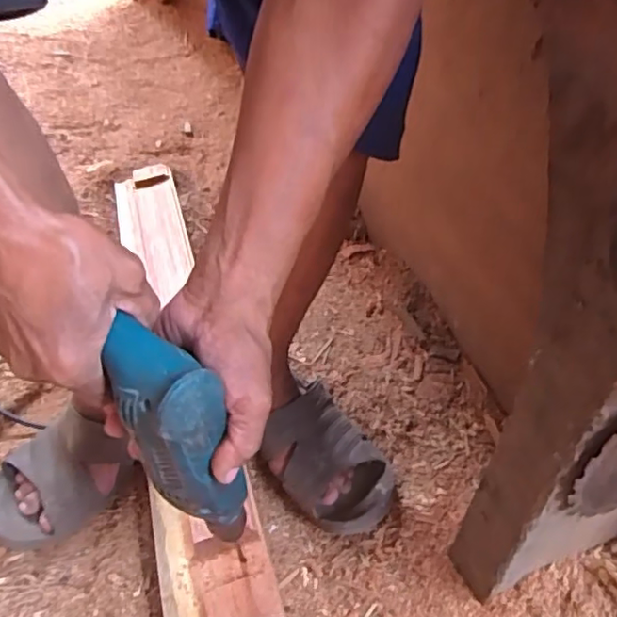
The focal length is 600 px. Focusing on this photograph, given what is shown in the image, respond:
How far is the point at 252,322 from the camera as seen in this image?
1.242 ft

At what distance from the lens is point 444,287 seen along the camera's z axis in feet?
2.587

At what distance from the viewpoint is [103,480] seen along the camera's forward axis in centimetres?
62.8

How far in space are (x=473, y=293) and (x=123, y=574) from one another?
486 millimetres

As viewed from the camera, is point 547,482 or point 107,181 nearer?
point 547,482

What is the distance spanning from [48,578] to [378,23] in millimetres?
563

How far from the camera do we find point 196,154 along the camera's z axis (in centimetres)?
129.6

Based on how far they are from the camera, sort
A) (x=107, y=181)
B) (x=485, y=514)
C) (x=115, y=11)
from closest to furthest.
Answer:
(x=485, y=514), (x=107, y=181), (x=115, y=11)

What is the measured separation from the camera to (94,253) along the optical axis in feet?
1.125

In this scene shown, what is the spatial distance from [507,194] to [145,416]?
1.489 ft

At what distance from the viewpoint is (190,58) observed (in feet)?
5.523

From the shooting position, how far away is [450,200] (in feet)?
2.411

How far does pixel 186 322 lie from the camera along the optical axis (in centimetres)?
39.0

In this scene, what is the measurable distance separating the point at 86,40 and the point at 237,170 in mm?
1698

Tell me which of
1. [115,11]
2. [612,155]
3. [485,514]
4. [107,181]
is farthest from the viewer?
[115,11]

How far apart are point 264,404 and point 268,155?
5.93 inches

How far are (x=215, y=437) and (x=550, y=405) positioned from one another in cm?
23.1

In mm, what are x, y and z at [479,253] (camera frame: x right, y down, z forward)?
(198, -62, 687)

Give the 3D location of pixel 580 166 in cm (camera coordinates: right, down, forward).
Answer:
(18.5, -9.6, 40.7)

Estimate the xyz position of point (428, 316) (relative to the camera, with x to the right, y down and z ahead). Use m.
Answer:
(0.168, 0.012, 0.832)

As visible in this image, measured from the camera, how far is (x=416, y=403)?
74.6 cm

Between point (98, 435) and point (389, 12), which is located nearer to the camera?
point (389, 12)
